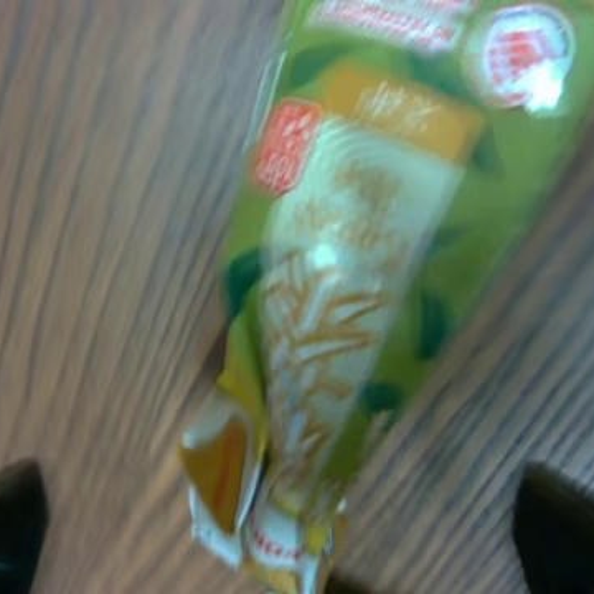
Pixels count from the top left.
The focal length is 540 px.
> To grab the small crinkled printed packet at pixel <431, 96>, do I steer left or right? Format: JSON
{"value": "right"}
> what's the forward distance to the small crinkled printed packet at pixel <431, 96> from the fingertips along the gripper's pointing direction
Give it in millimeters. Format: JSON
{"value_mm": 17}
